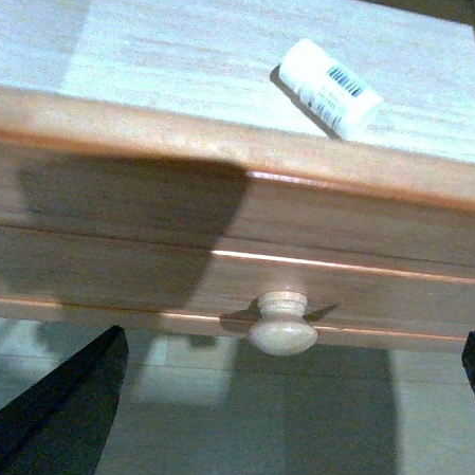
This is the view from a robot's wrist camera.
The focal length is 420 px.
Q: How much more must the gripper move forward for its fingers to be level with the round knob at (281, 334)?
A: about 19 mm
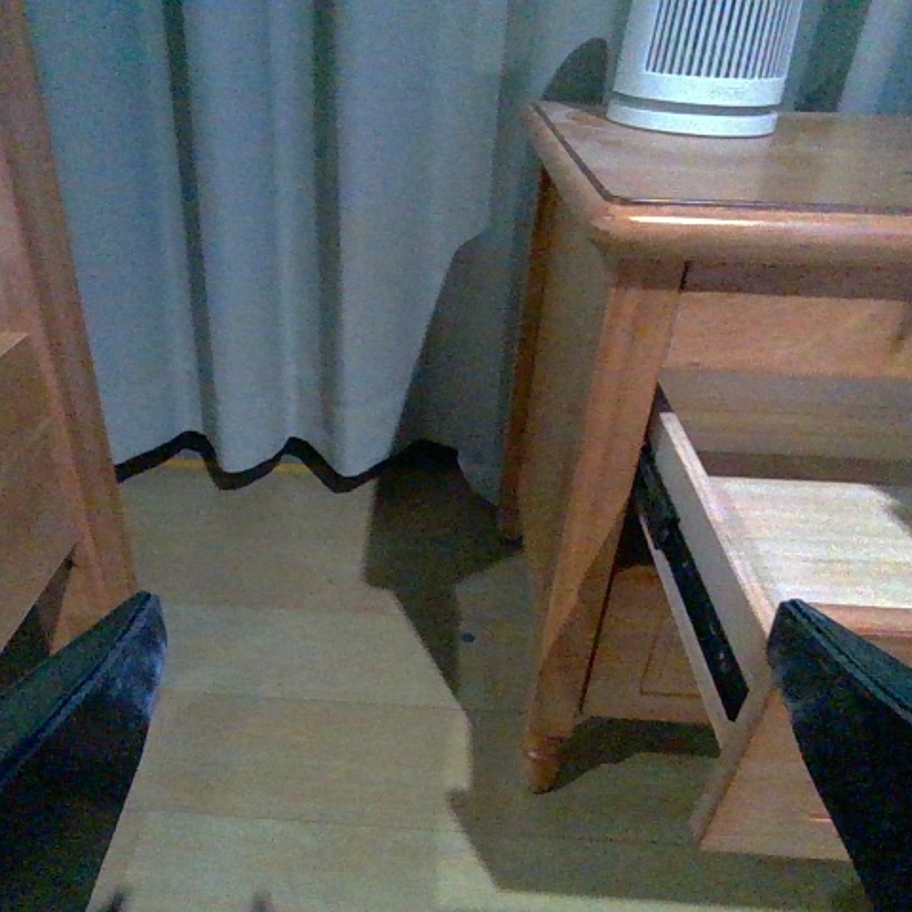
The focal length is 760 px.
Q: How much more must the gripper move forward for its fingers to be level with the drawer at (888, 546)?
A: about 262 mm
